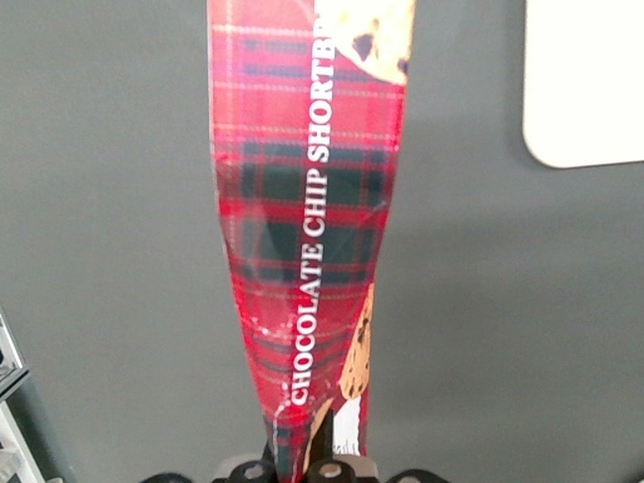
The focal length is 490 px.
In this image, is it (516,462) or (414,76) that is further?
(516,462)

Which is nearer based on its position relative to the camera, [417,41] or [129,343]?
[417,41]

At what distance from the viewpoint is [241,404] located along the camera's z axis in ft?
1.603

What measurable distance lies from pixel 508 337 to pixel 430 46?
0.260 meters

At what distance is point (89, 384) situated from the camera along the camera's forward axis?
498 millimetres

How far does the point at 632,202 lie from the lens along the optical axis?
15.43 inches

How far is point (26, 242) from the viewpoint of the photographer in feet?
1.485

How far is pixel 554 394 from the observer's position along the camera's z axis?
0.453 metres

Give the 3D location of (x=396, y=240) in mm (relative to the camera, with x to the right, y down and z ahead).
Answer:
(64, 0, 419)

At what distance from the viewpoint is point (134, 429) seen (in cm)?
51.1

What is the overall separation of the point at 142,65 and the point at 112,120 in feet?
0.171

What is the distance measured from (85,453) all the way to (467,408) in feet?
1.364

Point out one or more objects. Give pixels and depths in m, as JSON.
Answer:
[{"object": "box", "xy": [306, 202], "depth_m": 0.096}]

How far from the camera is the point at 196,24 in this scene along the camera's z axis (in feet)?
1.241

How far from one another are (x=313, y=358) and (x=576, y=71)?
35.6 centimetres

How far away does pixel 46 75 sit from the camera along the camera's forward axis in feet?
1.317

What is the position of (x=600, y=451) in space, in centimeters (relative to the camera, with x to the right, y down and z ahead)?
(28.1, 21.1, 46.6)

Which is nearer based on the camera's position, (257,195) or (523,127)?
(257,195)
